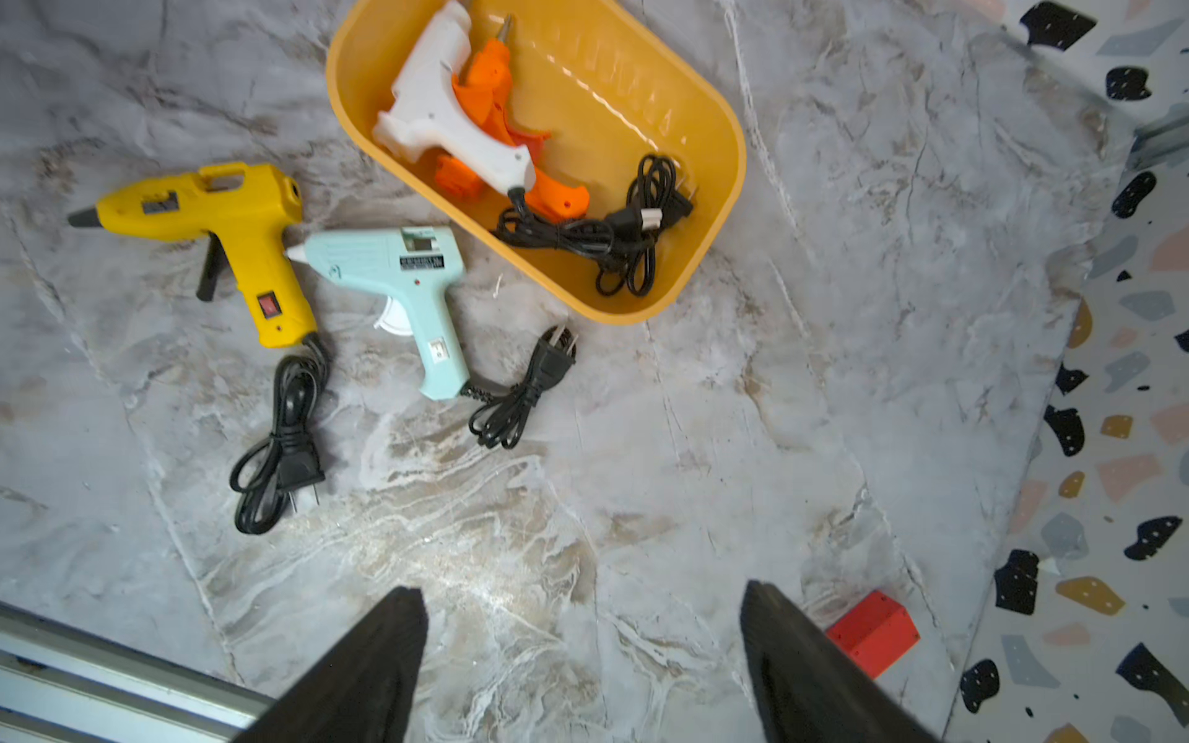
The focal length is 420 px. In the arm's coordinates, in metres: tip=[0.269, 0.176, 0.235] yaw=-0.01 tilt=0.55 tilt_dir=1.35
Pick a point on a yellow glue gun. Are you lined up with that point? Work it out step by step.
Yellow glue gun: pixel (179, 207)
Going straight down, the gripper lands at: (551, 463)
Offset right in the picture ≈ -0.233 m
Offset up in the picture ≈ 0.153 m
Picture right, in the arm's axes = (cos(yaw), sin(yaw)) = (cos(-0.01), sin(-0.01)) = (1.000, -0.010)
Picture up, in the arm's axes = (-sin(yaw), cos(yaw)) = (0.010, 1.000)
Move = offset right × picture right + offset up × picture up = -0.233 × (1.000, -0.010) + 0.153 × (0.010, 1.000) = (-0.231, 0.155) m
Target = tip + move = (0.269, 0.176) + (-0.231, 0.155) = (0.038, 0.331) m
Distance to move = √((-0.231)² + 0.155²) = 0.278 m
Lined up (within 0.02 m)? 0.278 ≥ 0.02, so no
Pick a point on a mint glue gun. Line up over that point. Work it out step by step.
Mint glue gun: pixel (402, 264)
Going straight down, the gripper lands at: (551, 463)
Offset right in the picture ≈ -0.101 m
Offset up in the picture ≈ 0.127 m
Picture right, in the arm's axes = (cos(yaw), sin(yaw)) = (cos(-0.01), sin(-0.01)) = (1.000, -0.010)
Picture up, in the arm's axes = (-sin(yaw), cos(yaw)) = (0.010, 1.000)
Move = offset right × picture right + offset up × picture up = -0.101 × (1.000, -0.010) + 0.127 × (0.010, 1.000) = (-0.100, 0.128) m
Target = tip + move = (0.269, 0.176) + (-0.100, 0.128) = (0.169, 0.304) m
Distance to move = √((-0.100)² + 0.128²) = 0.162 m
Lined up to begin with (within 0.02 m)? 0.162 ≥ 0.02, so no
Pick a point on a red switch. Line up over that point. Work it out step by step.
Red switch: pixel (877, 633)
Going straight down, the gripper lands at: (551, 463)
Offset right in the picture ≈ 0.251 m
Offset up in the picture ≈ -0.119 m
Picture right, in the arm's axes = (cos(yaw), sin(yaw)) = (cos(-0.01), sin(-0.01)) = (1.000, -0.010)
Picture up, in the arm's axes = (-sin(yaw), cos(yaw)) = (0.010, 1.000)
Move = offset right × picture right + offset up × picture up = 0.251 × (1.000, -0.010) + (-0.119) × (0.010, 1.000) = (0.250, -0.122) m
Target = tip + move = (0.269, 0.176) + (0.250, -0.122) = (0.519, 0.054) m
Distance to move = √(0.250² + (-0.122)²) = 0.278 m
Lined up to begin with (within 0.02 m)? 0.278 ≥ 0.02, so no
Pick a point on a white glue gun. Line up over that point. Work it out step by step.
White glue gun: pixel (423, 122)
Going straight down, the gripper lands at: (551, 463)
Offset right in the picture ≈ -0.084 m
Offset up in the picture ≈ 0.204 m
Picture right, in the arm's axes = (cos(yaw), sin(yaw)) = (cos(-0.01), sin(-0.01)) = (1.000, -0.010)
Picture up, in the arm's axes = (-sin(yaw), cos(yaw)) = (0.010, 1.000)
Move = offset right × picture right + offset up × picture up = -0.084 × (1.000, -0.010) + 0.204 × (0.010, 1.000) = (-0.082, 0.205) m
Target = tip + move = (0.269, 0.176) + (-0.082, 0.205) = (0.187, 0.381) m
Distance to move = √((-0.082)² + 0.205²) = 0.221 m
Lined up to begin with (within 0.02 m)? 0.221 ≥ 0.02, so no
